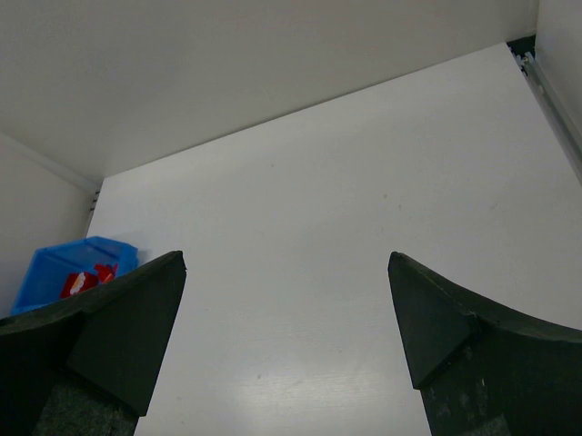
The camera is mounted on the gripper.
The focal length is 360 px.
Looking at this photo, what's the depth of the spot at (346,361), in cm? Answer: 54.9 centimeters from the camera.
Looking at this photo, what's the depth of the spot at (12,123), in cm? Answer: Somewhere near 86.3 centimeters.
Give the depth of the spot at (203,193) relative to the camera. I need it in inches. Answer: 33.8 inches or so.
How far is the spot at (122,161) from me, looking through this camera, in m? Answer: 1.004 meters.
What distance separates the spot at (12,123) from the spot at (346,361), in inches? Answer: ~37.4 inches
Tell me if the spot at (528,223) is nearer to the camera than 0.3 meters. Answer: No
